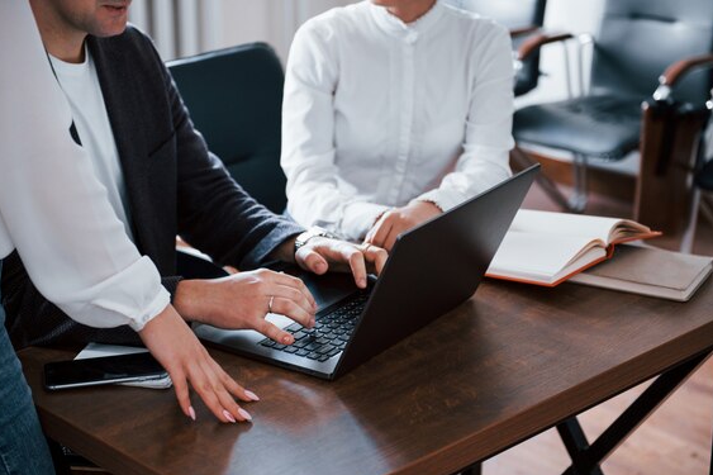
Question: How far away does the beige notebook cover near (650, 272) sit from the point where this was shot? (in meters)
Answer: Its depth is about 2.199 m.

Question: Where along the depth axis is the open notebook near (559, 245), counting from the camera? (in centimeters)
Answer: Somewhere near 226.4 cm.

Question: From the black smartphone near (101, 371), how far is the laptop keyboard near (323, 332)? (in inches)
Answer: It comes to 11.3 in.

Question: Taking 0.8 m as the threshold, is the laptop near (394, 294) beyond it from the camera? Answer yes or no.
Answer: Yes.

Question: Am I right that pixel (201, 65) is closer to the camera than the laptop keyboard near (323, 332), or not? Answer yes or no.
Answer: No.

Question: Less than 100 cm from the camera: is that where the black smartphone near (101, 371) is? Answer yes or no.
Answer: No.

